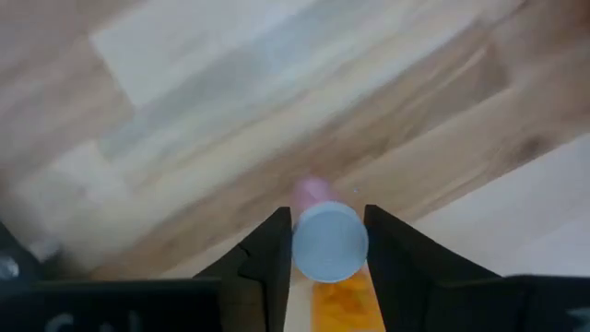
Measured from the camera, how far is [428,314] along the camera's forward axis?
6.1 cm

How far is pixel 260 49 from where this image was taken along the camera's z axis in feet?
0.508

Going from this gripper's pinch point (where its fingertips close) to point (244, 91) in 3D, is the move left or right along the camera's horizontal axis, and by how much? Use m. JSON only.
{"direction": "left", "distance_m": 0.038}

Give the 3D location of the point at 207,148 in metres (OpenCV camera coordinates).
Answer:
(-0.050, -0.012, 0.164)

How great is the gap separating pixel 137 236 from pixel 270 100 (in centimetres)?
11.1

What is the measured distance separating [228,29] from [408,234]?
13.3 centimetres

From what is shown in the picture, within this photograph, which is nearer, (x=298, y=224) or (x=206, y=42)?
(x=298, y=224)

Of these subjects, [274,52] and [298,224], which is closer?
[298,224]

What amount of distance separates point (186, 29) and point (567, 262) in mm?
254

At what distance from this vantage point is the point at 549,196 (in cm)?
16.8

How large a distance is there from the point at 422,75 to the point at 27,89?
21.1 centimetres

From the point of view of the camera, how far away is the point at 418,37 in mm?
153

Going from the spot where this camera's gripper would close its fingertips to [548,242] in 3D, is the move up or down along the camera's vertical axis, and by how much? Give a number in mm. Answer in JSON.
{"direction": "down", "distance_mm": 24}

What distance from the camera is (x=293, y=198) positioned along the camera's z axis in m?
0.168

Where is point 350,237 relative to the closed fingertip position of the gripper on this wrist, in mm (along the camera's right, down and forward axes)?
(7, 3, -12)

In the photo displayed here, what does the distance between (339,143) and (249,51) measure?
0.223 ft

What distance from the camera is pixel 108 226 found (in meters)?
0.173

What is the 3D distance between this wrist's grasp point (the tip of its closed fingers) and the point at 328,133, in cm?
6.6

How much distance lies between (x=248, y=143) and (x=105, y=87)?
0.268 ft

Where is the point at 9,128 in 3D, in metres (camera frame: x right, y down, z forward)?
(-0.159, -0.022, 0.163)

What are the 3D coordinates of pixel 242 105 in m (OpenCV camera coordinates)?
(-0.029, -0.034, 0.160)

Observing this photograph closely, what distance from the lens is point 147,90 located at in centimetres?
15.9

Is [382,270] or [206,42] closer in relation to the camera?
[382,270]

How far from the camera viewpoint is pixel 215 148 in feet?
0.539

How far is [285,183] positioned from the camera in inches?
6.59
